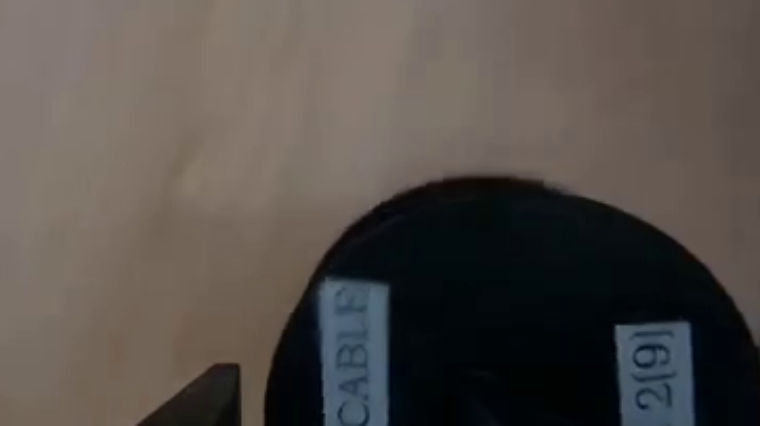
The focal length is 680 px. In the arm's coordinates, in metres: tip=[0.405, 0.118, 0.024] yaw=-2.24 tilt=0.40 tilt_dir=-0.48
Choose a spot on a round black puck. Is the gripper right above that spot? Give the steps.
Round black puck: pixel (509, 397)
Going straight down, the gripper lands at: (342, 394)
Error right in the image ≈ 0.022 m
Error up in the image ≈ 0.002 m
Image right, in the arm's axes = (cos(yaw), sin(yaw)) = (cos(-2.24), sin(-2.24)) = (-0.620, -0.784)
Image up, in the arm's axes = (-sin(yaw), cos(yaw)) = (0.784, -0.620)
Move = error right × image right + error up × image up = 0.022 × (-0.620, -0.784) + 0.002 × (0.784, -0.620) = (-0.012, -0.018) m
Goal = tip + move = (0.405, 0.118) + (-0.012, -0.018) = (0.393, 0.100) m
Distance to move = √((-0.012)² + (-0.018)²) = 0.022 m
Lined up (within 0.02 m)? 0.022 ≥ 0.02, so no
